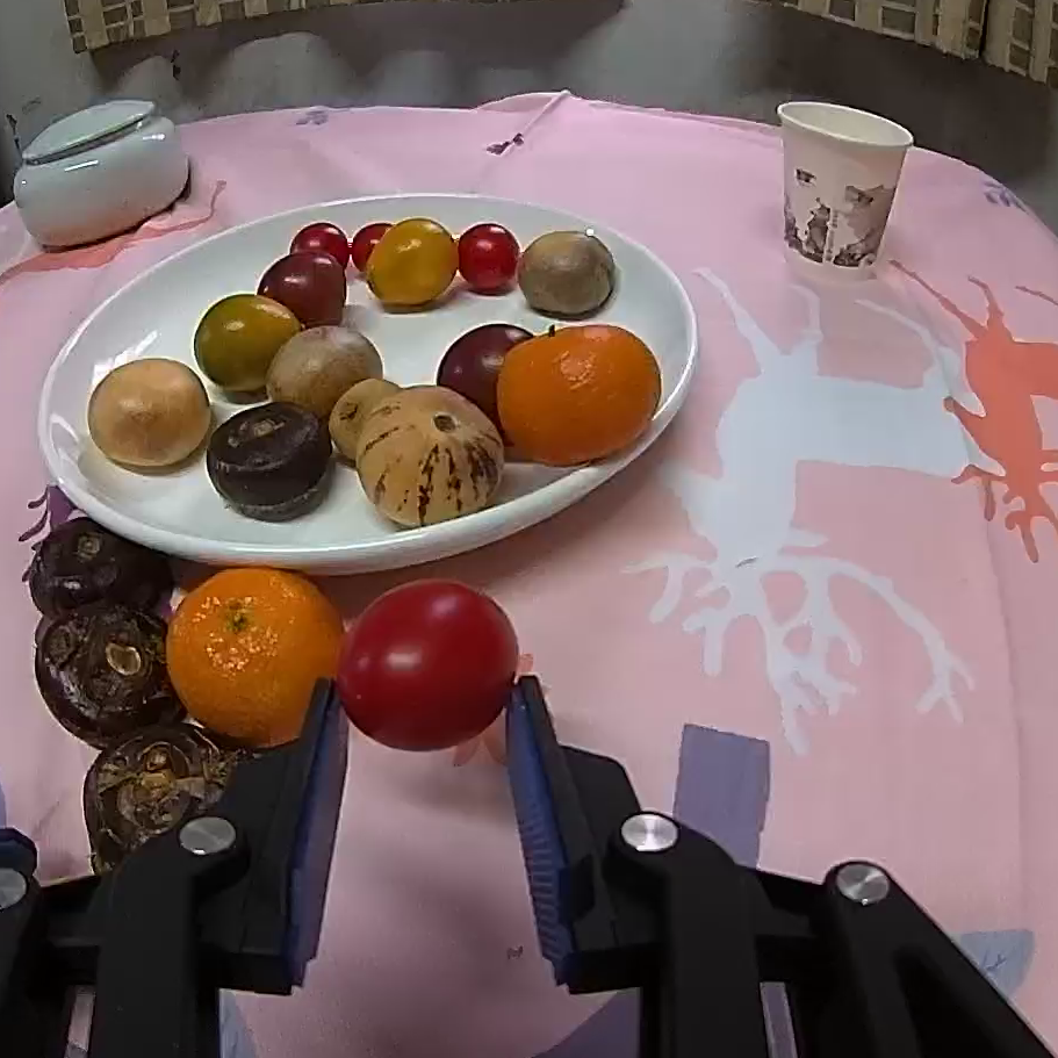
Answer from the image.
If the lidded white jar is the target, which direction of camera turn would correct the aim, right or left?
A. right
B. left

B. left

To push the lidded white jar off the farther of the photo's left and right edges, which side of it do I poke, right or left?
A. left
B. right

A. left

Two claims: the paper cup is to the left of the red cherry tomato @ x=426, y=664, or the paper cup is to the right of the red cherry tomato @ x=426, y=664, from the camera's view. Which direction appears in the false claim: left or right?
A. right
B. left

B. left

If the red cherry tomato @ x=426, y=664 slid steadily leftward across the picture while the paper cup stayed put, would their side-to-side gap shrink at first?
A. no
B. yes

A. no

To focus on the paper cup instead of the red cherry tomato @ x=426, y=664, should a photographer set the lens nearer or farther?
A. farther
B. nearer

A. farther

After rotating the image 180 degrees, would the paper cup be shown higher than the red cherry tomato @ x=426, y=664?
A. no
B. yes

A. no

